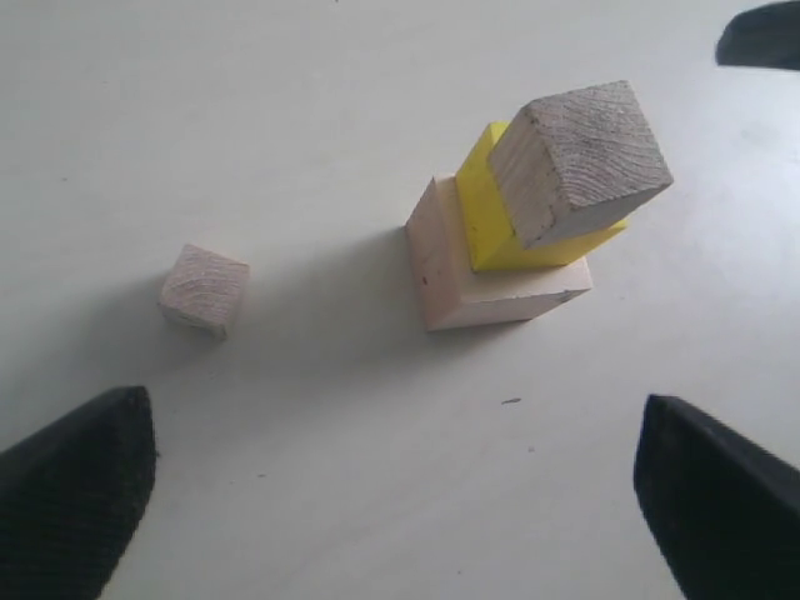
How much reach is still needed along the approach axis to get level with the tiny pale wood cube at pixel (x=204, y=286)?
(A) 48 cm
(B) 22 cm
(B)
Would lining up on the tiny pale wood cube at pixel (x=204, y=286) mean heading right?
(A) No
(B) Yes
(A)
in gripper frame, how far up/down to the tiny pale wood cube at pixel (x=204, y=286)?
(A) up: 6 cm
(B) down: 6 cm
(B)
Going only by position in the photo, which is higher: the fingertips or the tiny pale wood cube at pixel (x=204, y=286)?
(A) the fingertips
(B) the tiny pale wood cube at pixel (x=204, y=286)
(B)
